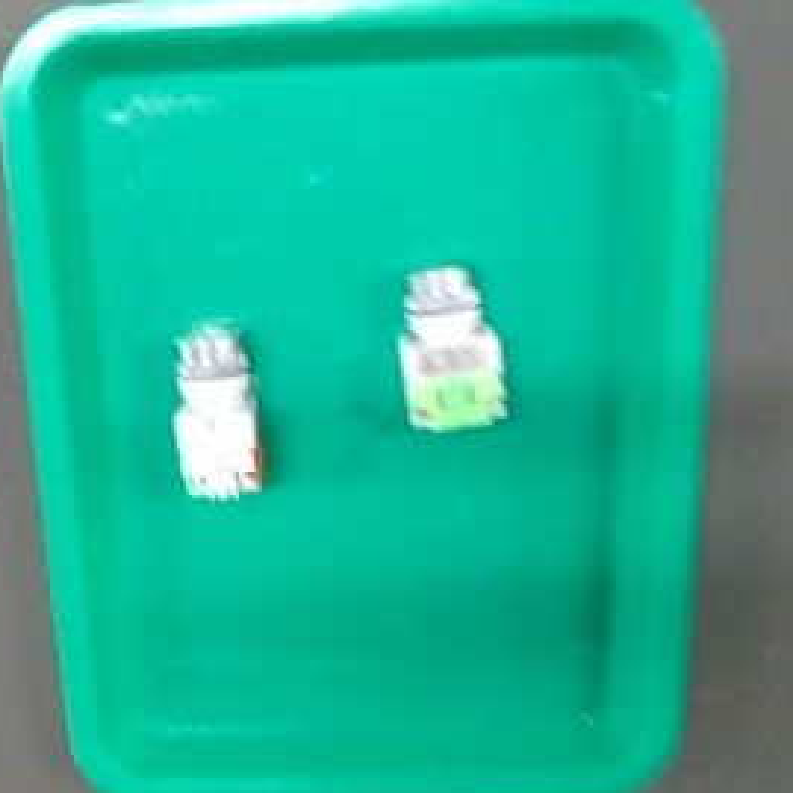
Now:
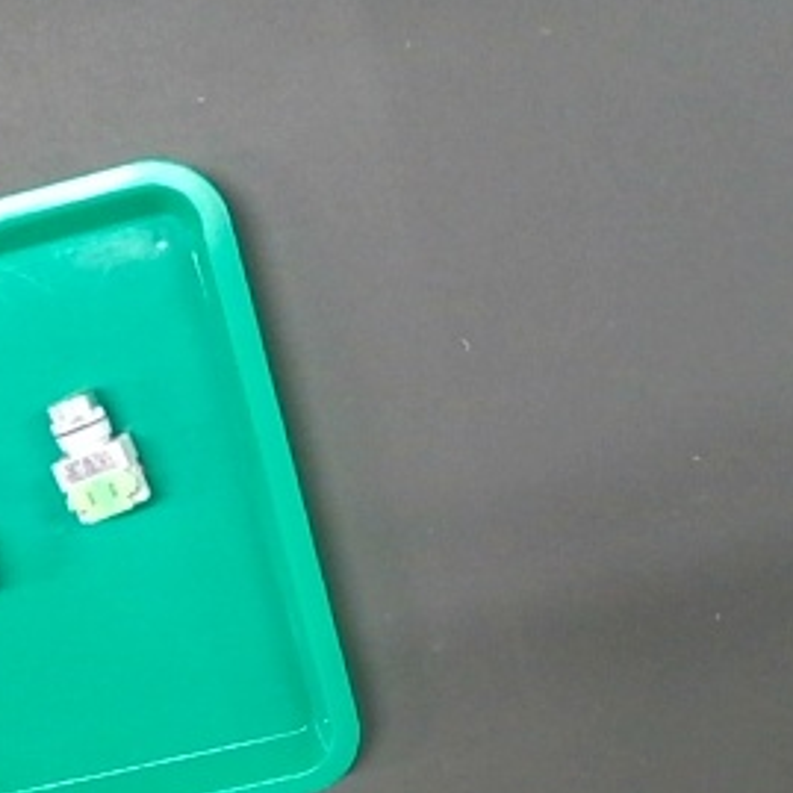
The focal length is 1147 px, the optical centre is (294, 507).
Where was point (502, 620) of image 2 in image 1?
out of view
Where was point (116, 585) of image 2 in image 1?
[417, 508]
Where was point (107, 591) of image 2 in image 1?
[404, 513]
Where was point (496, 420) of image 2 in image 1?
out of view
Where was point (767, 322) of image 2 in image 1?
out of view
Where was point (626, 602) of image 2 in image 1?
out of view
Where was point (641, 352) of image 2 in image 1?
out of view
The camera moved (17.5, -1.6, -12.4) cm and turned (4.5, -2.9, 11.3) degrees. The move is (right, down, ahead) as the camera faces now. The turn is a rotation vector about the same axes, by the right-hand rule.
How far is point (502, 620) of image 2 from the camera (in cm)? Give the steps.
Same point in image 1: out of view, so can't triangulate
Depth by eye: about 60.6 cm
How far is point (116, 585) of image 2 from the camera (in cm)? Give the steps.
Same point in image 1: (417, 508)
Lens distortion: small
Without the rotation = (417, 508) rotated by (-4.5, 2.9, -11.3) degrees = (483, 568)
Parallax in x = 483 - 116 = 367 px
Pixels from centre = 483 - 294 = 189 px
Depth = (focal length * move right - pixels from centre * move ahead) / parallax = (1147 * 17.5 - 189 * (-12.4)) / 367 = (20072.5 - (-2343.6)) / 367 = 22416.1 / 367 = 61.1 cm
